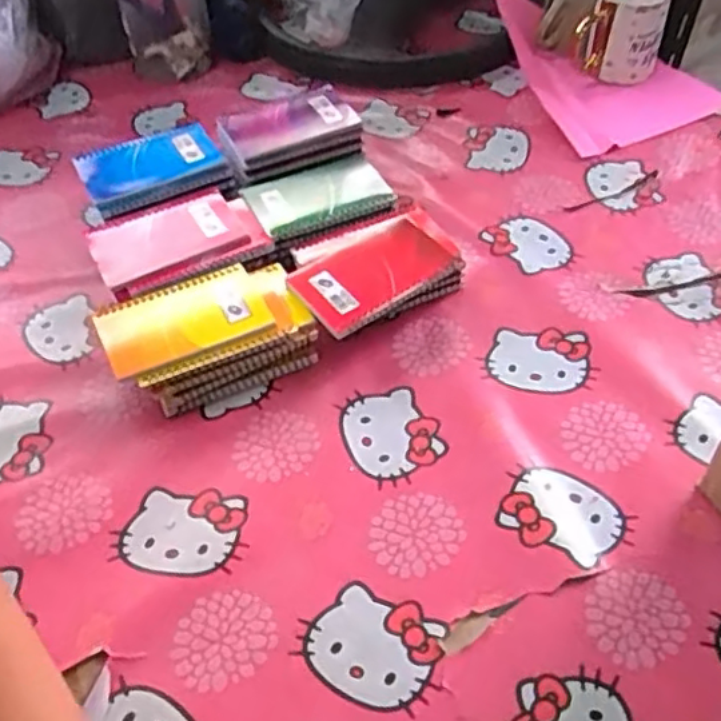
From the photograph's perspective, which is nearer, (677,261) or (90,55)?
(677,261)

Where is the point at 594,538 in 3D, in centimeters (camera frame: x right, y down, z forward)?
(16.3, 12.4, 53.5)

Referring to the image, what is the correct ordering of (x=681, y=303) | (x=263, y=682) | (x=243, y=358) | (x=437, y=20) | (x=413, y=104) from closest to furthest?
1. (x=263, y=682)
2. (x=243, y=358)
3. (x=681, y=303)
4. (x=413, y=104)
5. (x=437, y=20)

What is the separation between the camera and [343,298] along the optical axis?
64.5 centimetres

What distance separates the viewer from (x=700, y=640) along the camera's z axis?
1.604 ft

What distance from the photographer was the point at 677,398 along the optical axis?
610 millimetres

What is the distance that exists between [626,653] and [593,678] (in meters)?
0.03

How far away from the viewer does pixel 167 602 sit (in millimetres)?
516

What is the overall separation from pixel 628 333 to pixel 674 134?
30.8cm

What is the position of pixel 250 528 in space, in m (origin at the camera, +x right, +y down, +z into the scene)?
(-0.079, 0.120, 0.552)

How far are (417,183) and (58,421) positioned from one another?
1.392 ft

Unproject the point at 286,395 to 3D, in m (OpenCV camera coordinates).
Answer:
(-0.061, 0.029, 0.631)

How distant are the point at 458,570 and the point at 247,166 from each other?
454 mm

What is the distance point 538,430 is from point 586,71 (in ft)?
1.76

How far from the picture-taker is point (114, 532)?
0.55m

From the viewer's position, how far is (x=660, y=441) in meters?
0.59

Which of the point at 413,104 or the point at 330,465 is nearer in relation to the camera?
the point at 330,465

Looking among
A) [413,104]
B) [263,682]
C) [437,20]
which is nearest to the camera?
[263,682]

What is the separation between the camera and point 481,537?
0.54 m

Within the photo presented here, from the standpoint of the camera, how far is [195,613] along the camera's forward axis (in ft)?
1.68

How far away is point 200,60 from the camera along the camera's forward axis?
979mm

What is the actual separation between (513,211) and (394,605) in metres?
0.43

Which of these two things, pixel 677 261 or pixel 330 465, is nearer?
pixel 330 465
